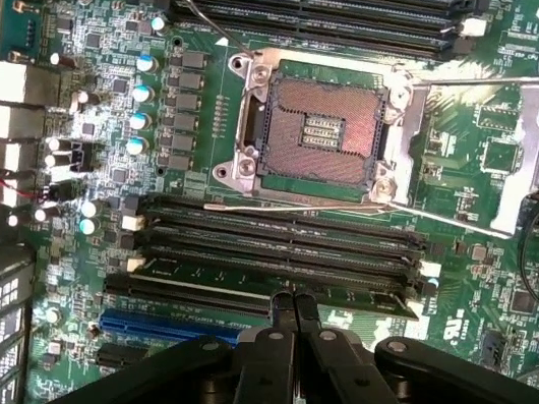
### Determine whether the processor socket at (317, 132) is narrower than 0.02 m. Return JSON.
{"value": false}

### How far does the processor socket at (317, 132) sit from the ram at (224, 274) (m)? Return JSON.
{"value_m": 0.085}

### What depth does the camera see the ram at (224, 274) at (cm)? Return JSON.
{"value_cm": 19.9}

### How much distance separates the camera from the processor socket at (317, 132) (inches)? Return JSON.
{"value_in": 8.0}

